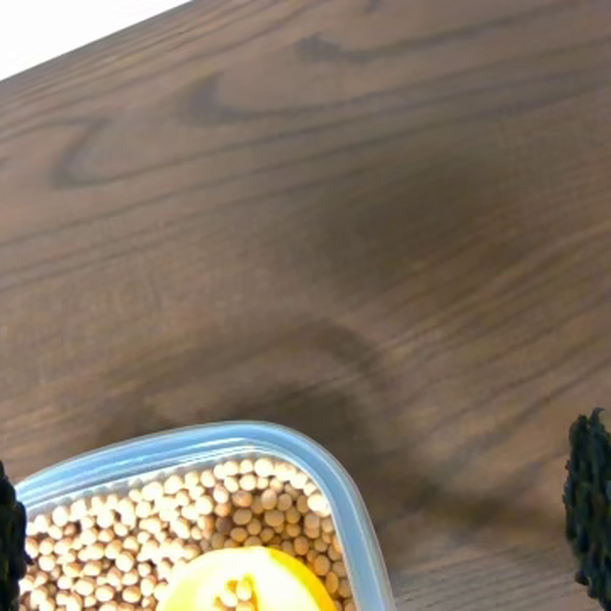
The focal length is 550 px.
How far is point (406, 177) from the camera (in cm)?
28.7
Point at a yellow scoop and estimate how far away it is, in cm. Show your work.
Pixel: (257, 576)
Edges: (175, 578), (316, 578)
Span in the image = 316 - 175 = 141 px
True span ≈ 4.9 cm
Depth = focal length * true span / span in the image = 550 * 4.9 / 141 = 19.1 cm
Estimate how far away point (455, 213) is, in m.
0.276
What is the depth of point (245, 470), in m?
0.210
